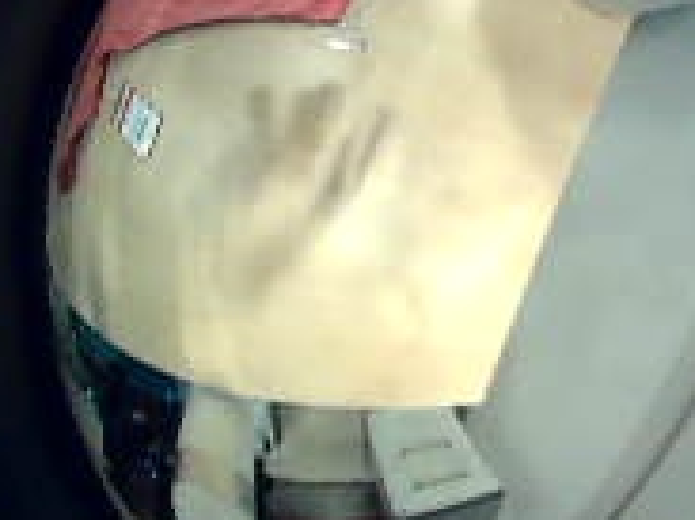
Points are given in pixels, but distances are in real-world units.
The spot at pixel <560, 354> and the spot at pixel <514, 389> sit about 27.4 centimetres from each other.
The spot at pixel <563, 58> and the spot at pixel <472, 203> sit about 19.7 centimetres from each other.
The spot at pixel <507, 222> and the spot at pixel <677, 20> sit about 98.3 centimetres from each other.
Depth-wise, the spot at pixel <677, 20> exceeds the spot at pixel <563, 58> by 6.5 centimetres.
The spot at pixel <324, 316> lies at roughly 31.1 centimetres from the camera.
The spot at pixel <560, 354> has a depth from the camera of 67.6 centimetres.
Between the spot at pixel <507, 222> and the spot at pixel <514, 389>, the more distant from the lens is the spot at pixel <514, 389>.
